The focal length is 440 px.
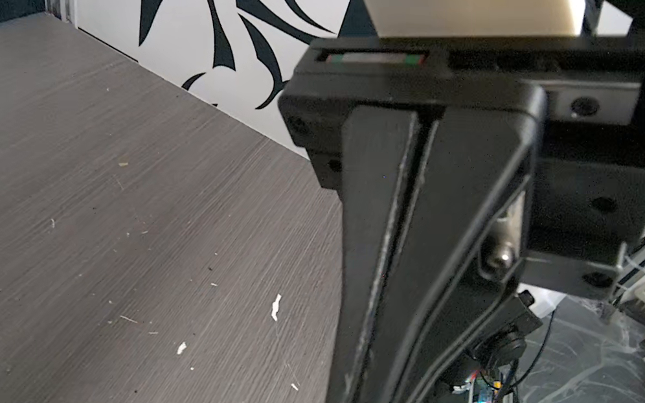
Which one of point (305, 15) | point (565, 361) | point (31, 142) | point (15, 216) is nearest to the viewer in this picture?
point (15, 216)

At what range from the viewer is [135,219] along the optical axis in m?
0.50

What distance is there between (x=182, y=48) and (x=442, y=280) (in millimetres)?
773

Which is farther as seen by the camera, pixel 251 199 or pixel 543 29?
pixel 251 199

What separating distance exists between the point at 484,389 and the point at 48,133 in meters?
0.60

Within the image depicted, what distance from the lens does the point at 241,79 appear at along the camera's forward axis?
76.2cm

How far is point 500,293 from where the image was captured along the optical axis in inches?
4.92

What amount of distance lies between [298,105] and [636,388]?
678mm

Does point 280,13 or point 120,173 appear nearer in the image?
point 120,173

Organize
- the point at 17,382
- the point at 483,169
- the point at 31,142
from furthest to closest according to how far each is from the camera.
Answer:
the point at 31,142
the point at 17,382
the point at 483,169

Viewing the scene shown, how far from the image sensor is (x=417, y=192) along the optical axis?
0.10 meters

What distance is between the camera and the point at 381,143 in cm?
10.9

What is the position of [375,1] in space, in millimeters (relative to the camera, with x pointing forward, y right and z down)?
(115, 13, -46)

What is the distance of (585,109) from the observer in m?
0.11

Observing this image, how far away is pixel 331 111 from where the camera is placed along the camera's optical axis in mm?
124

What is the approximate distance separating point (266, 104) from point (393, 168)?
687 mm

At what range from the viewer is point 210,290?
1.504ft

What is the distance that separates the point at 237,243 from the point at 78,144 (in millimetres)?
234

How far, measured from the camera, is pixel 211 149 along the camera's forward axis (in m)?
0.64

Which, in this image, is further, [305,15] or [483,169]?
[305,15]

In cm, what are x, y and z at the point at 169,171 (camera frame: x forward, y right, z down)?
(57.5, -19.9, -3.4)

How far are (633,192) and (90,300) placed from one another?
42.9 centimetres

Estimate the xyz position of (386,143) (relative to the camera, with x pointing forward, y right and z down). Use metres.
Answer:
(0.108, 0.016, -0.013)
